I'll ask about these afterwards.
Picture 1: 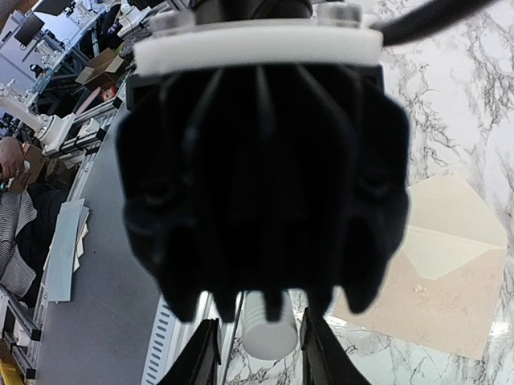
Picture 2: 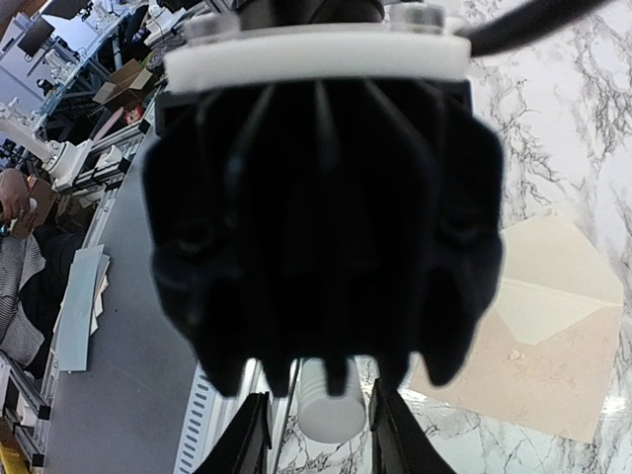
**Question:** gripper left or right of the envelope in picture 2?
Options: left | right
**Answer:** left

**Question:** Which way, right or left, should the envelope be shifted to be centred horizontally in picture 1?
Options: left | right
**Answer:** left

